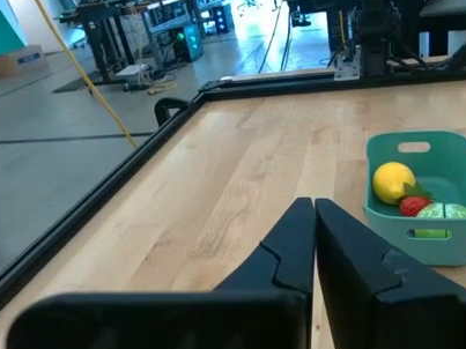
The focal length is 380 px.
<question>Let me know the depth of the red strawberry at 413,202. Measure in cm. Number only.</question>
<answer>34.4</answer>
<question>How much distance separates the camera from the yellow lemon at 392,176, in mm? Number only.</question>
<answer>370</answer>
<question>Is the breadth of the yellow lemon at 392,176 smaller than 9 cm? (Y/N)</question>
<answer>Y</answer>
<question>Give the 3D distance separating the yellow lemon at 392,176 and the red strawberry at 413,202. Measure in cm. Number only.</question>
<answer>3.7</answer>
